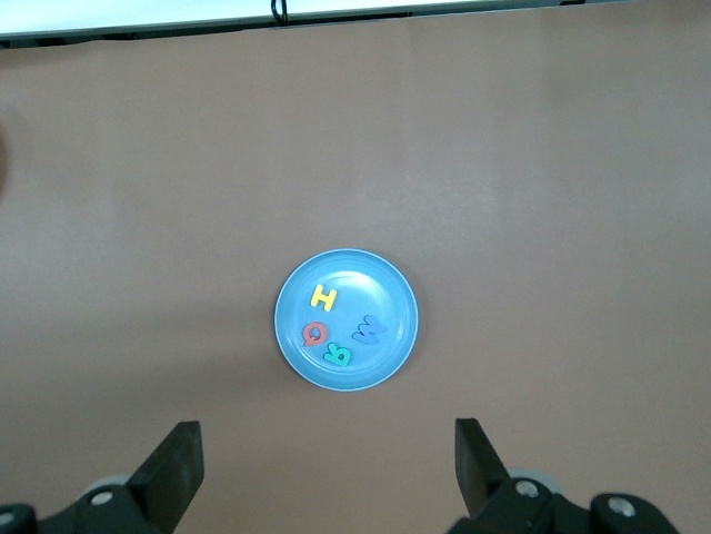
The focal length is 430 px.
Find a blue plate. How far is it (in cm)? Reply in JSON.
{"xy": [347, 306], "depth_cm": 60.9}
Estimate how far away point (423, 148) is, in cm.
60.8
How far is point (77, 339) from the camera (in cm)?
60.9
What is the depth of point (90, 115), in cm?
59.8
